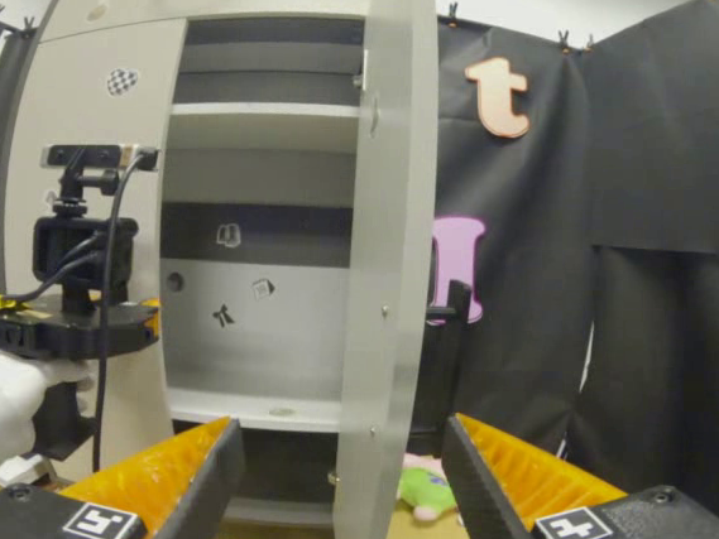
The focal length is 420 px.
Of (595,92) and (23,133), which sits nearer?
(23,133)

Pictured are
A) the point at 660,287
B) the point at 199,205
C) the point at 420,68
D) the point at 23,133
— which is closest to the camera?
the point at 420,68

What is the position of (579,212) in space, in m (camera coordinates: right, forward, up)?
(0.730, 1.190, 0.212)

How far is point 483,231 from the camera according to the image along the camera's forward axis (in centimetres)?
114.1

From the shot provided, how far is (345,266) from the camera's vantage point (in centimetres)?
71.1

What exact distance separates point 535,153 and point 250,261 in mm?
966

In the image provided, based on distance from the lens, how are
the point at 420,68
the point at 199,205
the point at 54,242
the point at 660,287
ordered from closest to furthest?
the point at 420,68, the point at 54,242, the point at 199,205, the point at 660,287

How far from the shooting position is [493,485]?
92mm

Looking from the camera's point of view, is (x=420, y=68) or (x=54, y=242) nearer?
(x=420, y=68)

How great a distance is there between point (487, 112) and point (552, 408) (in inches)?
45.17

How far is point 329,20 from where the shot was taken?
381mm

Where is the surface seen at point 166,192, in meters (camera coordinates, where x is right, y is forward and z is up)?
(-0.347, 0.659, 0.158)

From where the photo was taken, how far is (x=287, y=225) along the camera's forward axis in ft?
2.28

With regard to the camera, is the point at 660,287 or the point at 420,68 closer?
the point at 420,68

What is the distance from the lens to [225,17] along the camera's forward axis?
0.36m

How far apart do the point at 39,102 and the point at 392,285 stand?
1.634 ft

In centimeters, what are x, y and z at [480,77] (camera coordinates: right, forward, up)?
(39.3, 111.7, 69.2)

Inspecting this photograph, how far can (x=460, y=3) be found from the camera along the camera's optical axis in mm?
1138

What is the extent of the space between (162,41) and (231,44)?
0.14m

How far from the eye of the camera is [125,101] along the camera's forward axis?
36.0cm

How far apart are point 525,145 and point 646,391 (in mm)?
933

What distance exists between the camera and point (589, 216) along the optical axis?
3.925 ft

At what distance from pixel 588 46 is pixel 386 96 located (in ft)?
4.74
